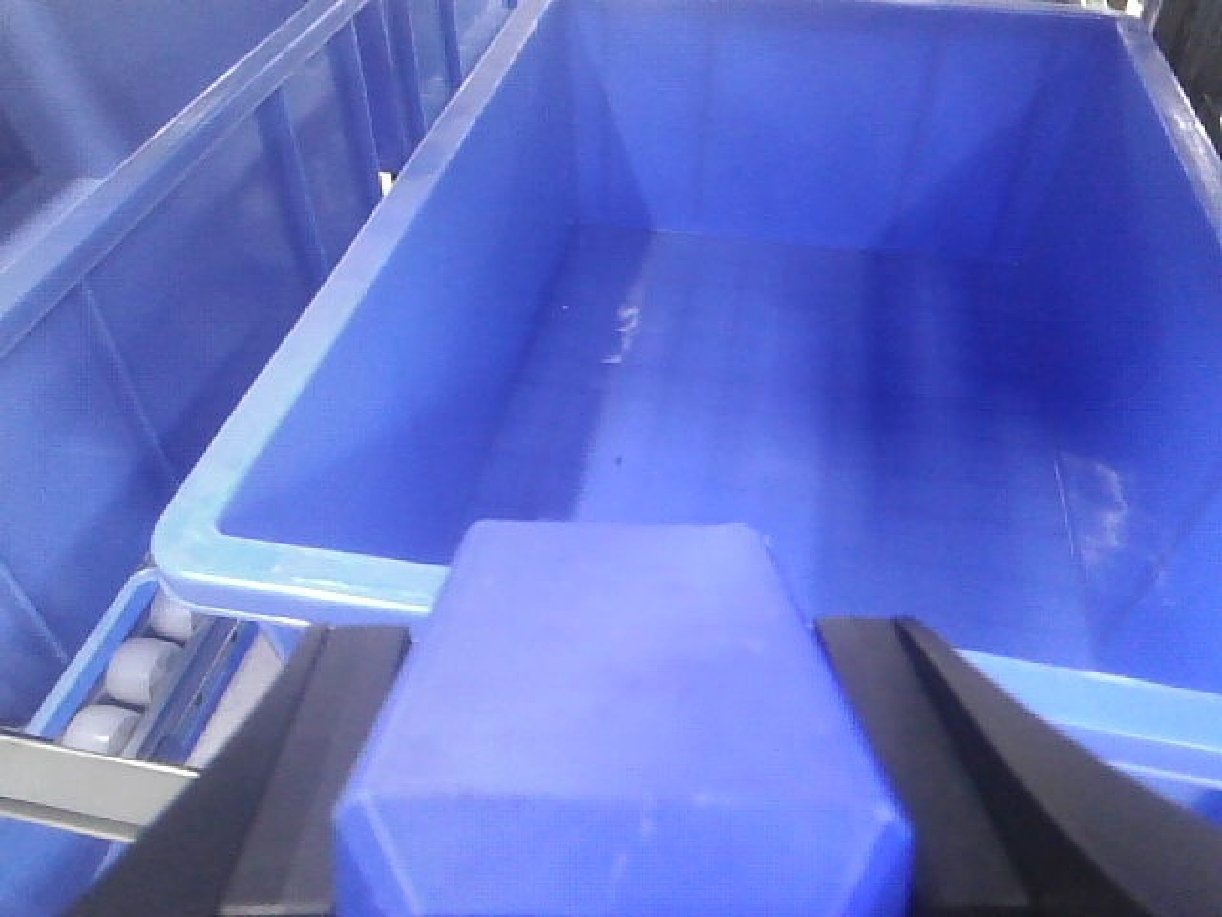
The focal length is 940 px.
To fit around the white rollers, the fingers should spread three centimetres.
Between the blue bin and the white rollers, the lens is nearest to the blue bin.
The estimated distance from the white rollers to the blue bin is twenty-three centimetres.
